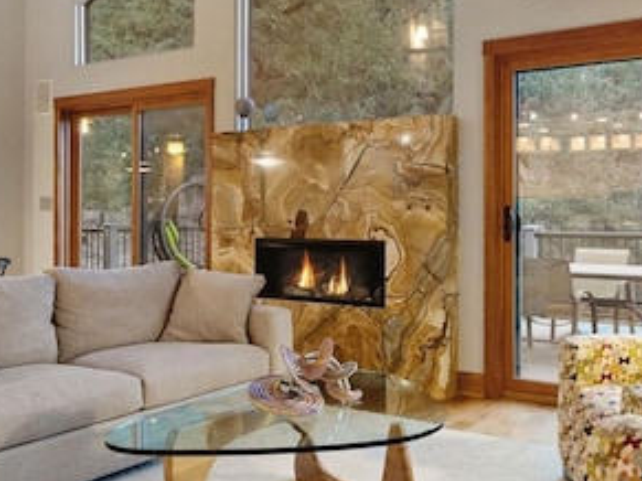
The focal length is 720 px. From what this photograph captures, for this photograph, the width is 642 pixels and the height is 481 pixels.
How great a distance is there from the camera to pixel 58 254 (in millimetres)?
7294

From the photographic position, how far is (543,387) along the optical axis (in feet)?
14.7

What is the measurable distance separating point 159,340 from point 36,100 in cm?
434

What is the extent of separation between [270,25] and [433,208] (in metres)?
2.25

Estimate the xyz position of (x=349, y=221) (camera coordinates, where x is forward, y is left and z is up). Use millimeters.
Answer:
(5071, -212, 137)

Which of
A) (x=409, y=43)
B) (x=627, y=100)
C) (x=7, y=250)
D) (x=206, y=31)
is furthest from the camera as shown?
(x=7, y=250)

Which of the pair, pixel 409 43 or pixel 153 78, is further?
pixel 153 78

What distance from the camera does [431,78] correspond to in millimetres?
4932

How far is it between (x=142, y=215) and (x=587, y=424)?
4.93 metres

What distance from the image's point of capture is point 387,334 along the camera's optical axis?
4.90 m

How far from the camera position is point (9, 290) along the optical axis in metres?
3.51

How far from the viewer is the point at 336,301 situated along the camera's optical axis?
523cm

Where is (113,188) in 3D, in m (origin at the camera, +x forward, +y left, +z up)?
(6.99, 1.94, 0.50)

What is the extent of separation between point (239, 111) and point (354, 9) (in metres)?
1.19

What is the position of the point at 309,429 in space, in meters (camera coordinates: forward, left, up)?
(2.43, 0.03, -0.62)

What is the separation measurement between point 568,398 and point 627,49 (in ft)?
7.30

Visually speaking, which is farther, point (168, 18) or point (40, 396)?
point (168, 18)

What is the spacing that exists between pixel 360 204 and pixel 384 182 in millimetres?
247

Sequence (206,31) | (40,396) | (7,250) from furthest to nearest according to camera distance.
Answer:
(7,250) > (206,31) > (40,396)

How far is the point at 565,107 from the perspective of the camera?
4.41 m

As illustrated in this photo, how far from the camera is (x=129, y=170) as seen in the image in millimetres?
6831

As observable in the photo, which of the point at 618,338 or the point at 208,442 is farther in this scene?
the point at 618,338

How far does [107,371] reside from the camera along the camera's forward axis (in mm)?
3313
